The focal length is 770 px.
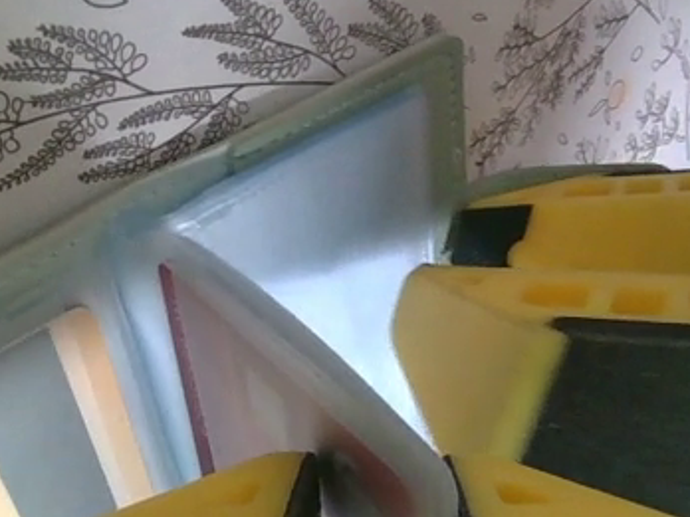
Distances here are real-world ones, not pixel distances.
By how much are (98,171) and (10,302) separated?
0.070 ft

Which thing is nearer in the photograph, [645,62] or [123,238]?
[123,238]

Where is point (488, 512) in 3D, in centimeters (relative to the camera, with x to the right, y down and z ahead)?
(1.4, 2.4, 7.5)

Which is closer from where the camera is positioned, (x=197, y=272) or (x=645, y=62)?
(x=197, y=272)

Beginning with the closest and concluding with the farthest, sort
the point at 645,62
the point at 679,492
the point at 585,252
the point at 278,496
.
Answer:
the point at 278,496
the point at 679,492
the point at 585,252
the point at 645,62

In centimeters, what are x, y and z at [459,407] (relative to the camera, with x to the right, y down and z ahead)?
(1.8, 2.3, 12.0)

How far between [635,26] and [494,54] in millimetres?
69

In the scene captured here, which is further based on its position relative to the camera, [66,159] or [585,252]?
[585,252]

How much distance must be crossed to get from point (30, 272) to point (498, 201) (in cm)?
10.0

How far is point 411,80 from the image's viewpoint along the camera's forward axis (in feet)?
0.480

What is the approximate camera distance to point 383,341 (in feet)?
0.542

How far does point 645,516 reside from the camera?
0.241 feet

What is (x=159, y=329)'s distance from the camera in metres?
0.124

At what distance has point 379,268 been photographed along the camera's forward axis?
6.25 inches

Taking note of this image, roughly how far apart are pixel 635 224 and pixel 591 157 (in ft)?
0.226

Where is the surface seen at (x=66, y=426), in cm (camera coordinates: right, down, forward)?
(-4.2, 2.5, 11.8)

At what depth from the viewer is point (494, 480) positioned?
8.2cm

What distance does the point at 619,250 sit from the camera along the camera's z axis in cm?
16.1

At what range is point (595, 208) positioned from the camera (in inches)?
6.28

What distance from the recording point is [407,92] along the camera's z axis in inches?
5.79

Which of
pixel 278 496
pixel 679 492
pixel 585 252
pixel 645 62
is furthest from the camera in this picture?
pixel 645 62

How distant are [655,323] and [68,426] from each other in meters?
0.086

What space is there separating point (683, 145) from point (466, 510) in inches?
9.13
